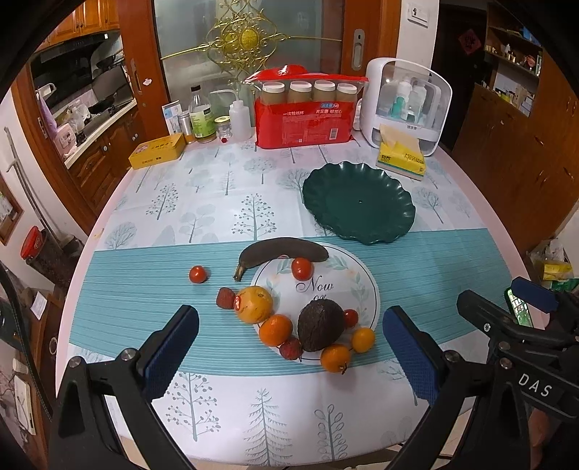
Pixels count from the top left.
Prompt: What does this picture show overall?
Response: A black two-part gripper reaches over a table holding assorted fruit-like items, a dark green dish, bottles and packages, with wooden cabinets around the room.

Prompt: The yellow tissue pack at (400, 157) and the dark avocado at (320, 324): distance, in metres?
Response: 0.47 m

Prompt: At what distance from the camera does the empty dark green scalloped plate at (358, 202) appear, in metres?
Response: 0.45 m

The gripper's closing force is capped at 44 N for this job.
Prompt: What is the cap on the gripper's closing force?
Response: The gripper's closing force is capped at 44 N.

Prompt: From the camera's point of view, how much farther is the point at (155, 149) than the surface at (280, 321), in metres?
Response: 0.28 m

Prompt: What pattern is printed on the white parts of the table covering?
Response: The white parts are printed with drawings of trees.

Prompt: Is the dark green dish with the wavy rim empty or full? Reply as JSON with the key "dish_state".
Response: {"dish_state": "empty"}

